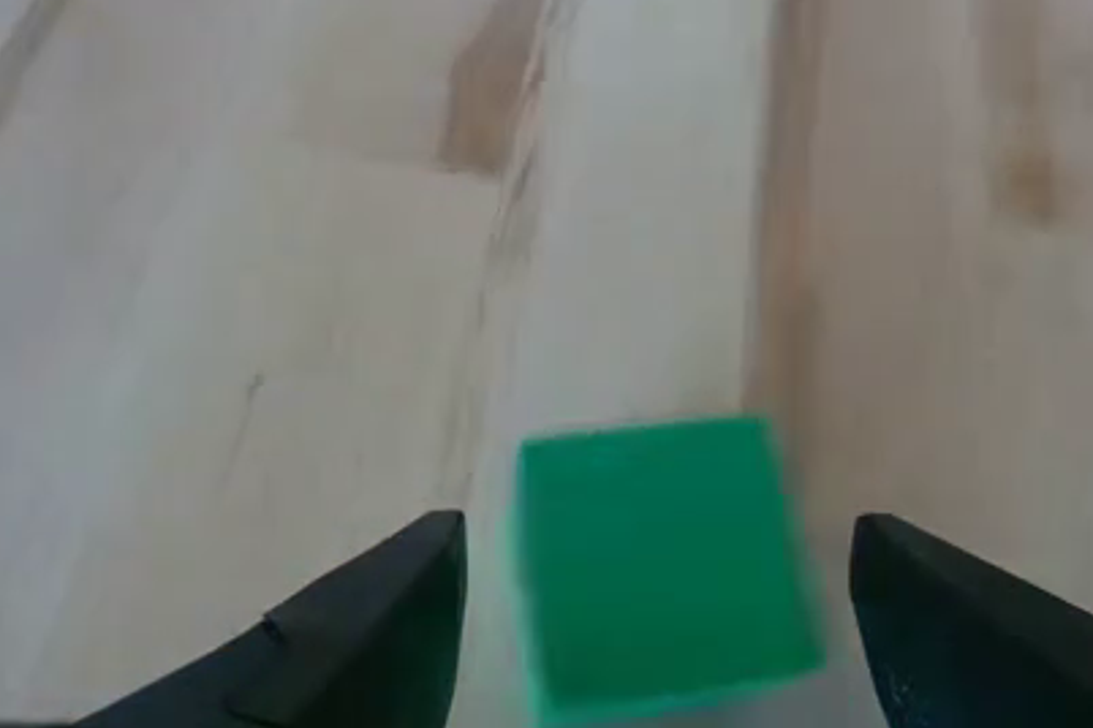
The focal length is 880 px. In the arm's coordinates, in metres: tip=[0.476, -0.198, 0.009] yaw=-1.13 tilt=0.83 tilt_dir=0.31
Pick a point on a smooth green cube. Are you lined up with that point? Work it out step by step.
Smooth green cube: at (664, 569)
Going straight down, the gripper lands at: (675, 557)
Offset right in the image ≈ -0.003 m
Offset up in the image ≈ -0.005 m
Image right, in the arm's axes = (cos(yaw), sin(yaw)) = (cos(-1.13), sin(-1.13)) = (0.427, -0.904)
Image up, in the arm's axes = (-sin(yaw), cos(yaw)) = (0.904, 0.427)
Move = offset right × image right + offset up × image up = -0.003 × (0.427, -0.904) + (-0.005) × (0.904, 0.427) = (-0.006, 0.001) m
New position = tip + move = (0.476, -0.198) + (-0.006, 0.001) = (0.470, -0.197) m
Distance to move = √((-0.006)² + 0.001²) = 0.006 m
Lined up (within 0.02 m)? 0.006 < 0.02, so yes
